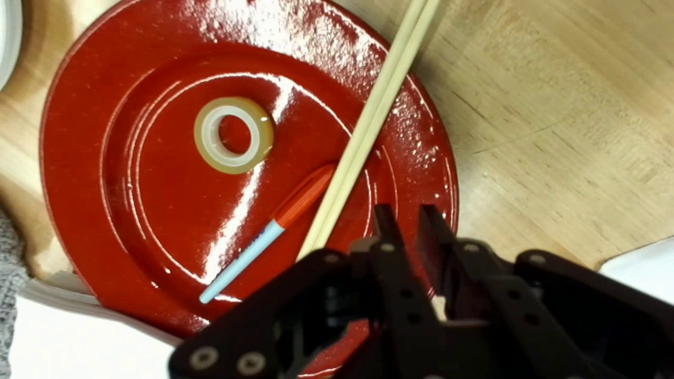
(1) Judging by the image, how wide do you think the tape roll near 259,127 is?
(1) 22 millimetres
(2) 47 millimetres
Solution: (2) 47 millimetres
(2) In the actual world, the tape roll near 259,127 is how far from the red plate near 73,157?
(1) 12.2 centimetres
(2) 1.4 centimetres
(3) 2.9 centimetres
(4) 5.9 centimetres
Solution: (1) 12.2 centimetres
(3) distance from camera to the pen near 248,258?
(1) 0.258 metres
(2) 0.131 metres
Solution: (1) 0.258 metres
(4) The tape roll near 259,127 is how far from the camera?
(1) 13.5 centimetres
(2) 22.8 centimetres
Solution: (2) 22.8 centimetres
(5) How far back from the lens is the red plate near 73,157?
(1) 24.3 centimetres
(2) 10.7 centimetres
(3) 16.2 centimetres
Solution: (1) 24.3 centimetres
